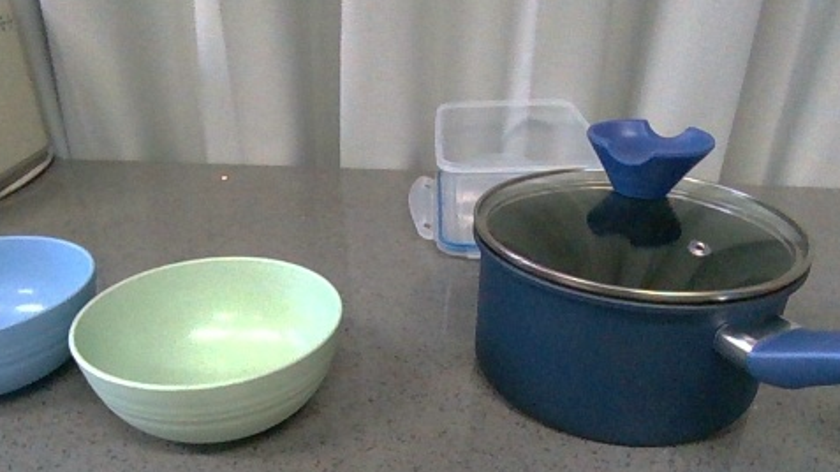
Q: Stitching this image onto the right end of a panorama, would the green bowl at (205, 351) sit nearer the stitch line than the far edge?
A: Yes.
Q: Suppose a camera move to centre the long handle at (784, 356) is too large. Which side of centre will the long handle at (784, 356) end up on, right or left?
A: Left.
